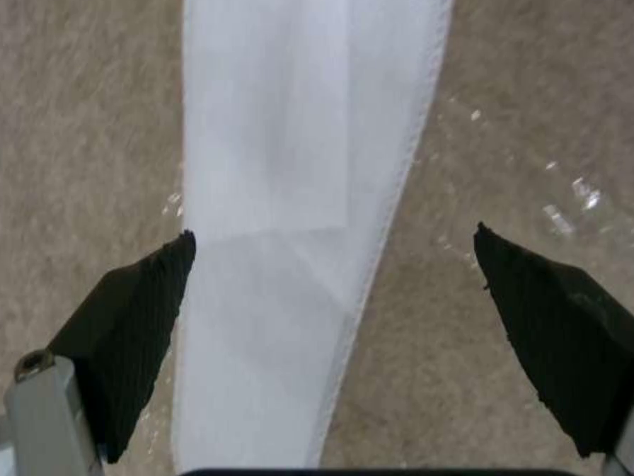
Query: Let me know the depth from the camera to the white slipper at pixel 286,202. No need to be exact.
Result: Its depth is about 16 centimetres.
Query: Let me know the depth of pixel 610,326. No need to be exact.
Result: Its depth is about 8 centimetres.
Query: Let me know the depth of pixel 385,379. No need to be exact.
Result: Its depth is about 17 centimetres.
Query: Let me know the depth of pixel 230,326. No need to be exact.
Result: Its depth is about 18 centimetres.
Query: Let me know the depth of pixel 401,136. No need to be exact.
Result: Its depth is about 14 centimetres.
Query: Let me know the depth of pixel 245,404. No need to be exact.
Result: Its depth is about 18 centimetres.
